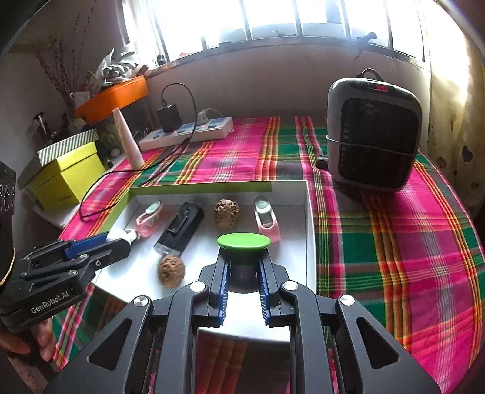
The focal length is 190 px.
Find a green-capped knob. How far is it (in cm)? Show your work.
Location: (238, 241)
Edges: (217, 241), (270, 242)
Size in the image = √((270 - 217)² + (242 - 241)²) = 53 px
Physical size ≈ 3.2 cm
Distance from the camera = focal length · physical size / size in the image = 190 · 3.2 / 53 = 11.5 cm
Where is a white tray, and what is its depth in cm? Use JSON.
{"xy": [130, 278], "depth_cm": 16.9}
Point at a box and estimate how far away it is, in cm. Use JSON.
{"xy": [83, 161], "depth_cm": 34.6}
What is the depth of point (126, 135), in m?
0.313
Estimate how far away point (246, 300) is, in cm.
13.9
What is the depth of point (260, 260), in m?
0.099
